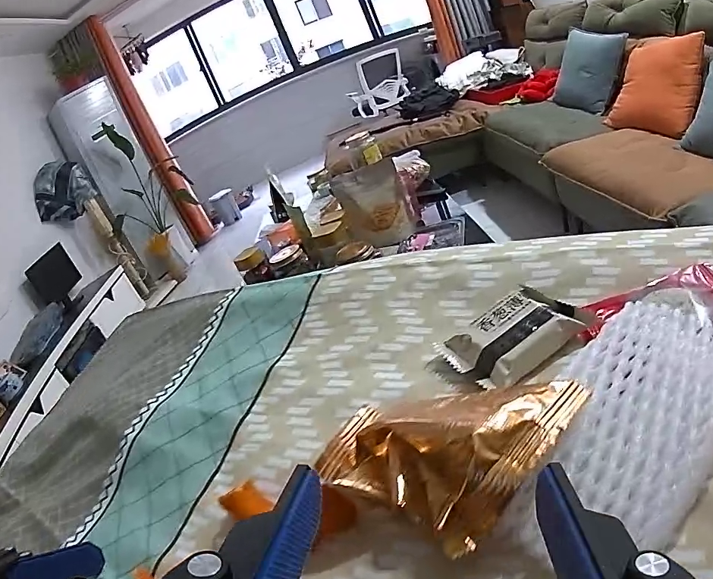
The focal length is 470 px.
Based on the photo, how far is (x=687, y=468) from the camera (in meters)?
0.109

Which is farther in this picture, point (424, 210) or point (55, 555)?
point (424, 210)

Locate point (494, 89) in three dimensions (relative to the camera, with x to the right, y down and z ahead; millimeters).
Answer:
(717, -1135, 2350)

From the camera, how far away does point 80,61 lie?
2874mm

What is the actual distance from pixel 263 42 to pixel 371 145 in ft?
11.181

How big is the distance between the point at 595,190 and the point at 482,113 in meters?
1.130

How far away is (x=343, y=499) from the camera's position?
0.168 m

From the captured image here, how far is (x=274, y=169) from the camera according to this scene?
4.535 meters

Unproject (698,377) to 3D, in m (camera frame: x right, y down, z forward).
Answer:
(0.118, 0.027, 0.128)

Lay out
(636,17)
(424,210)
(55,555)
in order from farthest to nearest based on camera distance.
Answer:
(636,17) → (424,210) → (55,555)

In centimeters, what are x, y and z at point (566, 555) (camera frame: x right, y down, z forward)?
(4.1, 5.3, 7.5)

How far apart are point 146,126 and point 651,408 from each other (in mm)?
3870

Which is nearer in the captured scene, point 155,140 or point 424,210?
point 424,210

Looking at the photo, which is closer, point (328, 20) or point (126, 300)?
point (126, 300)

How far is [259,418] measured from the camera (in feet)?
0.812

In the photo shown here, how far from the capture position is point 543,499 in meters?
0.097

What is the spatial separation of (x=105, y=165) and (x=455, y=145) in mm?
2438

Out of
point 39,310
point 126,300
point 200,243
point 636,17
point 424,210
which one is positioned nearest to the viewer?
point 424,210

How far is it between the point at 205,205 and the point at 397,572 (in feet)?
13.289

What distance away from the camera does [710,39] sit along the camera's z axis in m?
1.039

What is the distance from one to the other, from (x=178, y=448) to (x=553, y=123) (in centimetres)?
180.0

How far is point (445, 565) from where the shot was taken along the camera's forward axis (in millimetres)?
136

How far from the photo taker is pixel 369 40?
14.014 ft
